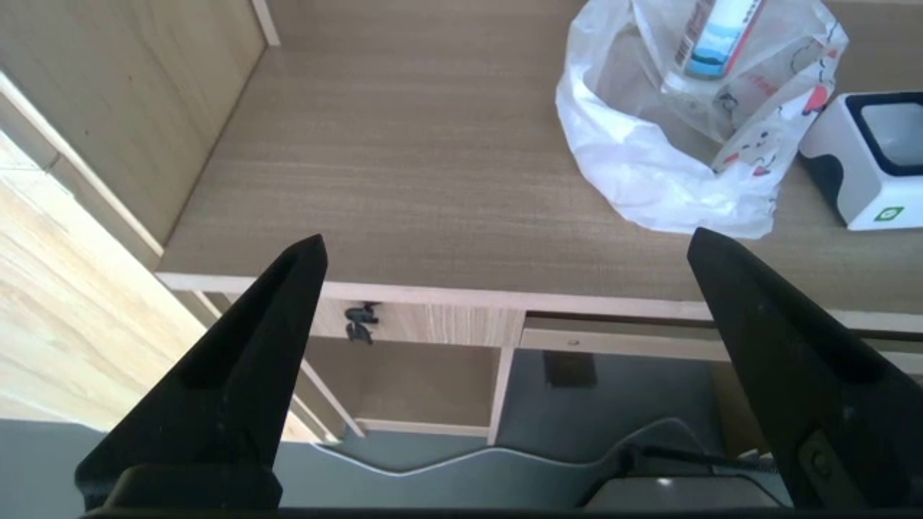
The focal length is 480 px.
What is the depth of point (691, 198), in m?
0.365
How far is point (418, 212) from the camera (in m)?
0.426
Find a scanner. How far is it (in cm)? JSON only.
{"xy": [873, 165], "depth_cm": 39.0}
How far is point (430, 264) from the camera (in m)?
0.396
